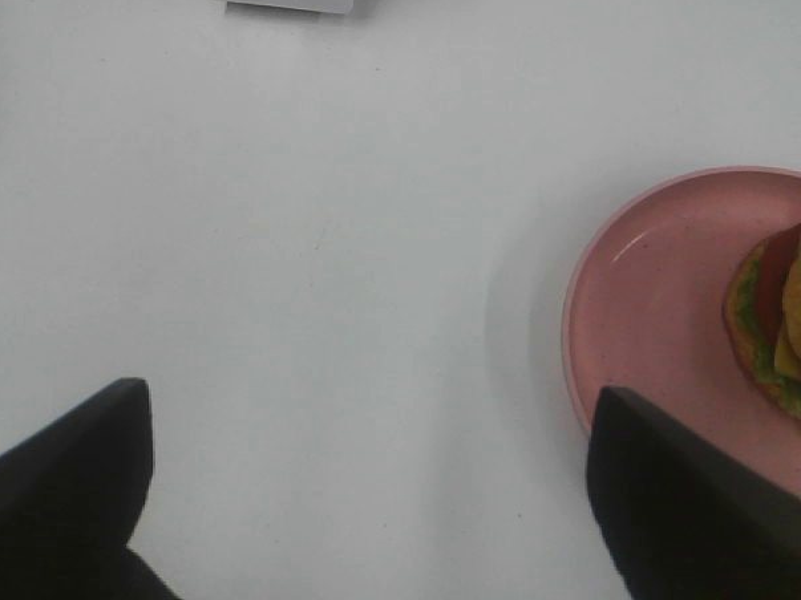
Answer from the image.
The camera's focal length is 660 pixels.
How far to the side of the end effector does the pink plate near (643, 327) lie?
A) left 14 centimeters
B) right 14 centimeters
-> B) right 14 centimeters
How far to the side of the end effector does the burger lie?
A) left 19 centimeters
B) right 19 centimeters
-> B) right 19 centimeters
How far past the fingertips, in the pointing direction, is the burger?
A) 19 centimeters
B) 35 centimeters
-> A) 19 centimeters
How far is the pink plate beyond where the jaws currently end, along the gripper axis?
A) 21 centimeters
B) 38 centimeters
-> A) 21 centimeters
